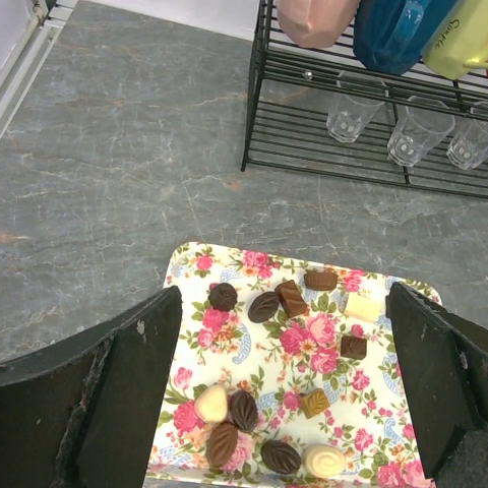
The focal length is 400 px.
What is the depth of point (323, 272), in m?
0.424
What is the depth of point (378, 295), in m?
0.442
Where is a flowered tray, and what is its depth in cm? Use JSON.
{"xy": [278, 360], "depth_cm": 38.6}
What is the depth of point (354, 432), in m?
0.371
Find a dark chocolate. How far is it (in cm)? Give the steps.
Position in the image: (280, 456)
Edge pixels: (261, 448), (299, 467)
Apparent span = √((299 − 261)² + (467 − 448)²) = 42 px
Actual span ≈ 3.6 cm
Distance = focal length × actual span ÷ apparent span = 400 × 3.6 ÷ 42 = 34.3 cm
